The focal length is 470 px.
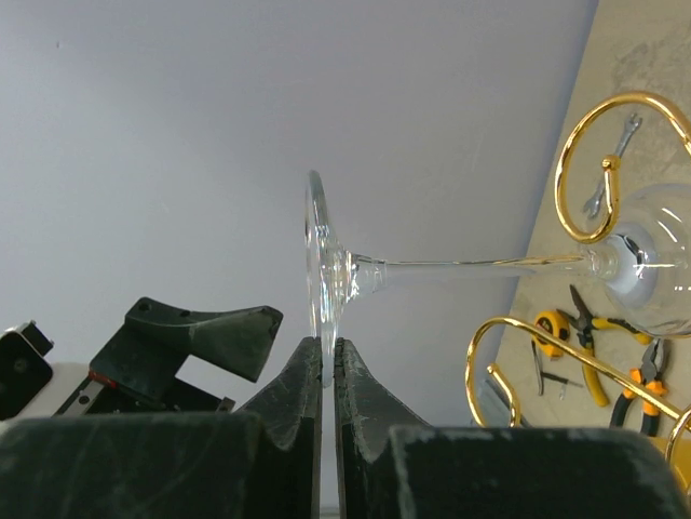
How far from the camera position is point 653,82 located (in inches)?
21.73

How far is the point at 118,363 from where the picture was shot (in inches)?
11.80

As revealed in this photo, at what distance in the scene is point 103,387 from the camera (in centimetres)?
29.2

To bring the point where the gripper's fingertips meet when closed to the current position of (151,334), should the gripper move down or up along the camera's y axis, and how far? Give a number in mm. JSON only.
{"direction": "down", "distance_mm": 23}

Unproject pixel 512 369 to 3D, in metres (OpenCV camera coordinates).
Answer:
(0.275, 0.181, 0.776)

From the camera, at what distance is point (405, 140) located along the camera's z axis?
682mm

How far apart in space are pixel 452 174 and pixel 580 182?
175 millimetres

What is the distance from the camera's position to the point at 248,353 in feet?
0.966

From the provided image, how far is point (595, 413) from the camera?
594mm

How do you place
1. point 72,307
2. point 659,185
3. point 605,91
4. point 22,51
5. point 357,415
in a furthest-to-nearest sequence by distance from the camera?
point 72,307, point 605,91, point 22,51, point 659,185, point 357,415

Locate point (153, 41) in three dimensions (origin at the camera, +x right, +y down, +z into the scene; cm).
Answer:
(-24.2, -27.4, 58.5)

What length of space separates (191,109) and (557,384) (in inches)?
24.89

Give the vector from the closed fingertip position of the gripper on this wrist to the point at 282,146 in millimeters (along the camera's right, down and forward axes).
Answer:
(-84, -186, 507)

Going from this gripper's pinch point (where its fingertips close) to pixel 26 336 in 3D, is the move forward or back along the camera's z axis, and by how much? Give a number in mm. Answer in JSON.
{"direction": "forward", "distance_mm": 140}

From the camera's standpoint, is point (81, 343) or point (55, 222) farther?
point (81, 343)

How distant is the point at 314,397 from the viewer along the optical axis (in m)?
0.093

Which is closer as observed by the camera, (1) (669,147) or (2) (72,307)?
(1) (669,147)

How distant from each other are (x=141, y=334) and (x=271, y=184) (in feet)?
1.274

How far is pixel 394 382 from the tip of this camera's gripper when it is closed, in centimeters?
70.4

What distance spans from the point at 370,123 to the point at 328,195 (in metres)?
0.117

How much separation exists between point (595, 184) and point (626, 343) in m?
0.211

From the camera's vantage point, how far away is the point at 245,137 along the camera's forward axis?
643 millimetres

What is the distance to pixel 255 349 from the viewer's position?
29.1 cm

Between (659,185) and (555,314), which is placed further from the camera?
(555,314)

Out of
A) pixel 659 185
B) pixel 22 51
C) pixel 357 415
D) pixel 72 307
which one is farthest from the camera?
pixel 72 307

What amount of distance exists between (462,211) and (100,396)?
57.9 centimetres

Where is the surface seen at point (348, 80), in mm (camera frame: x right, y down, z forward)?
(3, -243, 641)
